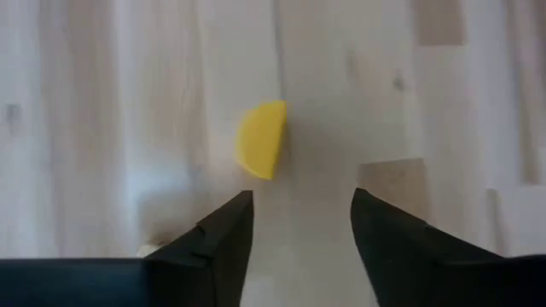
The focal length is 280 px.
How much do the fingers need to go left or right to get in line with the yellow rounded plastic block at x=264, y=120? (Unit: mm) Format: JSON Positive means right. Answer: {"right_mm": -16}
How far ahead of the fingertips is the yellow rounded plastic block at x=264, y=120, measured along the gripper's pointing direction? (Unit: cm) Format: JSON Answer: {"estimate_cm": 4.3}
